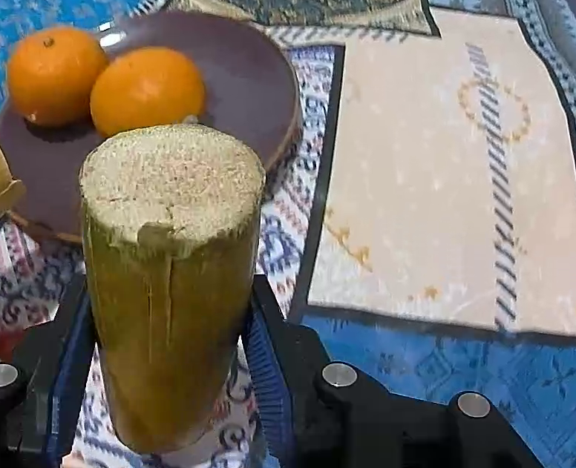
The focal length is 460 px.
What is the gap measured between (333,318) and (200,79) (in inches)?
5.42

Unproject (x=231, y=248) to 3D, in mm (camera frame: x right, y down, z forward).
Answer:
(-10, 3, 82)

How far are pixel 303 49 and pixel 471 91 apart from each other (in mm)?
123

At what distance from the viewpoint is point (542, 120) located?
0.887ft

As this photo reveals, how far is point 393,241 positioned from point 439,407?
15.3 cm

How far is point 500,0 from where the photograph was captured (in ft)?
1.22

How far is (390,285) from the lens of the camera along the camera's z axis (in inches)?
8.55

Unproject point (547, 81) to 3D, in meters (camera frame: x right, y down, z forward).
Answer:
(0.202, -0.101, 0.293)

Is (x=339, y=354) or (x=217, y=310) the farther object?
(x=339, y=354)

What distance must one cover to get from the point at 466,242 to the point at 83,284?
7.48 inches

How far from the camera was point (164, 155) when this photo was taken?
0.09 m

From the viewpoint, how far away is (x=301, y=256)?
0.735 feet

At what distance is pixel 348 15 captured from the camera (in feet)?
1.15

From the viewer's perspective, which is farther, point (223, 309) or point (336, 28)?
point (336, 28)

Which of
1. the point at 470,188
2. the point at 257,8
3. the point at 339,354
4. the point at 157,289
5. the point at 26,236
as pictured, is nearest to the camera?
the point at 157,289

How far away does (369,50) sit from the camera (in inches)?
12.07

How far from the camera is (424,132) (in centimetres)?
26.5

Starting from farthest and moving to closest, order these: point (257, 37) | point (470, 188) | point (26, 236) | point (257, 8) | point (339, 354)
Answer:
point (257, 8) → point (257, 37) → point (470, 188) → point (26, 236) → point (339, 354)

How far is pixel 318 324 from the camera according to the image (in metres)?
0.21

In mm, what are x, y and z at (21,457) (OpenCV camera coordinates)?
(-40, 38, 59)

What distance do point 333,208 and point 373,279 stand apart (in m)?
0.04

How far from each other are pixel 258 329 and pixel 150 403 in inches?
1.40
